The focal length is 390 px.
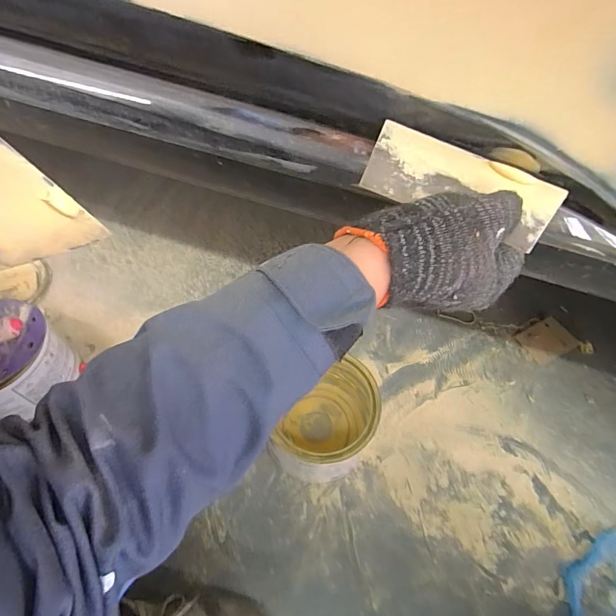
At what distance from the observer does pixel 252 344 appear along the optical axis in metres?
0.204

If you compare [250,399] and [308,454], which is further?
[308,454]

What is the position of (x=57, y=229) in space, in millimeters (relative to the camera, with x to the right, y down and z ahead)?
(-186, -59, 292)

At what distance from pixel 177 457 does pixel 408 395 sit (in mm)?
548

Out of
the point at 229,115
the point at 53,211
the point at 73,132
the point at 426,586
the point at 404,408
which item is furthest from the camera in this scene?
the point at 404,408

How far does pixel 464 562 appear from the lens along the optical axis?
547mm

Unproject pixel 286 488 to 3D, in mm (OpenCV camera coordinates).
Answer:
(-32, 269, 588)

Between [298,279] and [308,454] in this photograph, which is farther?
[308,454]

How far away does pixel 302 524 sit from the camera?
0.560m

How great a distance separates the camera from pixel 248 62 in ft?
0.973

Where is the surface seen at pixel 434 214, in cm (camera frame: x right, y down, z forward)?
(7.1, -5.2, 22.0)

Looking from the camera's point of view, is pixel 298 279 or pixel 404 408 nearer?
pixel 298 279

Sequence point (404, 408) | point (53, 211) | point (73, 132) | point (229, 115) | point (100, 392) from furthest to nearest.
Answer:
point (404, 408) > point (73, 132) > point (229, 115) > point (53, 211) > point (100, 392)

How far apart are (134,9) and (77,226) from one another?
6.44 inches

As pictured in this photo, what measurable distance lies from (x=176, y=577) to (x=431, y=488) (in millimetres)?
381

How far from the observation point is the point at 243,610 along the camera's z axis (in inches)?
19.14

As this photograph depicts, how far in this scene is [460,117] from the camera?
0.275 metres

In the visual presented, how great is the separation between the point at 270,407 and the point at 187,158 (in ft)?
1.036

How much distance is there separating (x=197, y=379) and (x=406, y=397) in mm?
540

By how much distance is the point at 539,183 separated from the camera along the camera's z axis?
29.2cm

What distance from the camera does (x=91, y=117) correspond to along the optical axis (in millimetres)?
406

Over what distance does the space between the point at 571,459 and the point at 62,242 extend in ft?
2.486

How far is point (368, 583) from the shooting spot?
0.534 metres
